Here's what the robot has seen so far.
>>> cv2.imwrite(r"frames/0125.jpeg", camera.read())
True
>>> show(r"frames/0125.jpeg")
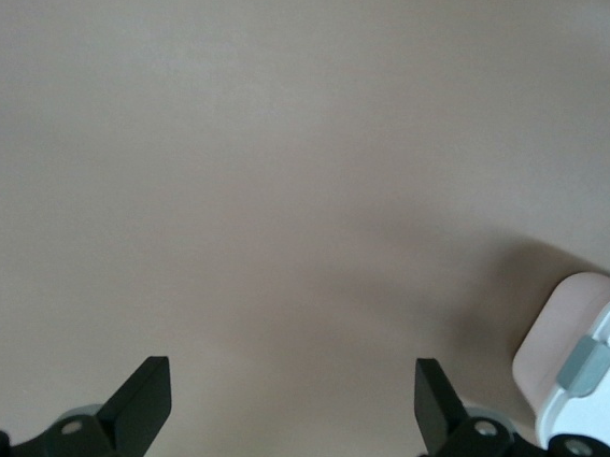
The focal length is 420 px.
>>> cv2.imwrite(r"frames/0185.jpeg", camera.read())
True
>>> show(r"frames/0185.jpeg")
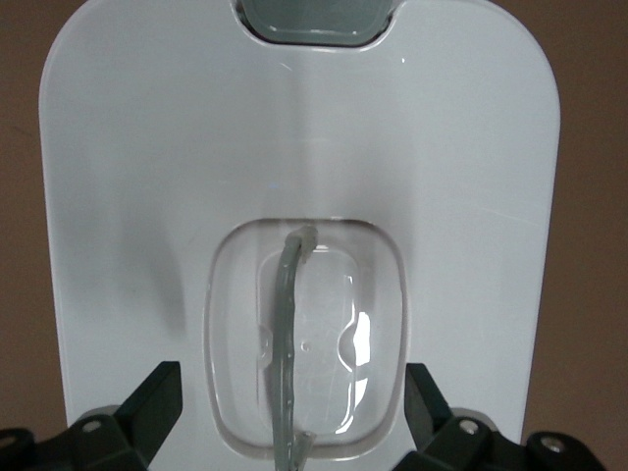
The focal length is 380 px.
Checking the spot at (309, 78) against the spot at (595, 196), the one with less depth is the spot at (309, 78).
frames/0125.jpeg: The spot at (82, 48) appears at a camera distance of 0.550 m.
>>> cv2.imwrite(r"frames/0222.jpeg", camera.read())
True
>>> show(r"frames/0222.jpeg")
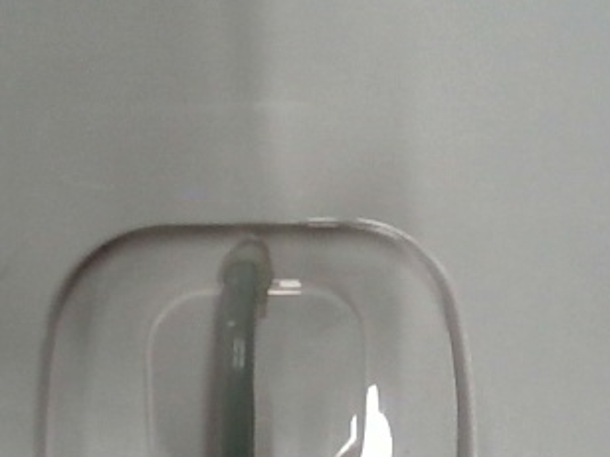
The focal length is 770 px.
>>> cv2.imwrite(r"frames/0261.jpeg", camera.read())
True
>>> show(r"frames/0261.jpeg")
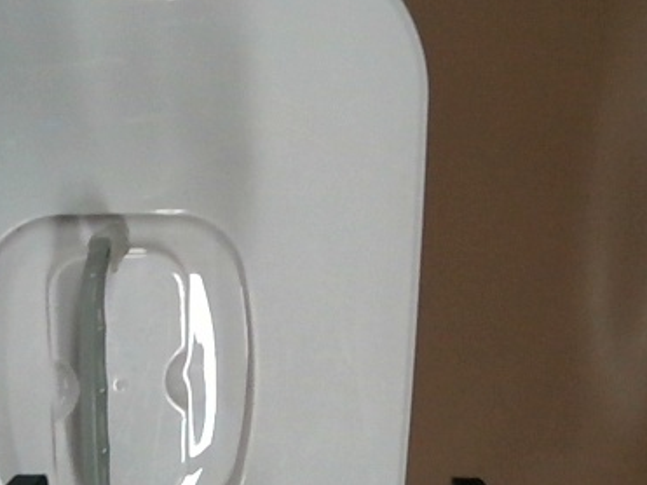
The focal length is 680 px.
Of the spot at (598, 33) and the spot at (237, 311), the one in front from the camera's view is the spot at (237, 311).
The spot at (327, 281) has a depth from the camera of 0.263 m.
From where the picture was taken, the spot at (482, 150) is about 0.448 m away.
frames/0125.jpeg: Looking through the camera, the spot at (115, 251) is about 0.601 m away.
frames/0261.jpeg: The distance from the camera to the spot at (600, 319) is 0.500 m.
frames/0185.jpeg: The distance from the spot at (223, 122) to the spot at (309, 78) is 0.041 m.
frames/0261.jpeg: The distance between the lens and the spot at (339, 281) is 0.264 m.
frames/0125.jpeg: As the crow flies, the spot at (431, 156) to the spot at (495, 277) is 0.195 m.
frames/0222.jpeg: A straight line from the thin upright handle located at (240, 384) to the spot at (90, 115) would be 0.065 m long.
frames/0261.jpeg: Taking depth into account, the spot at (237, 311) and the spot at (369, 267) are 0.054 m apart.
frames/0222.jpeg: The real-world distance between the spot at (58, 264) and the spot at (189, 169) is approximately 0.034 m.
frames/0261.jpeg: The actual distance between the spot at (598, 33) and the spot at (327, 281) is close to 0.314 m.
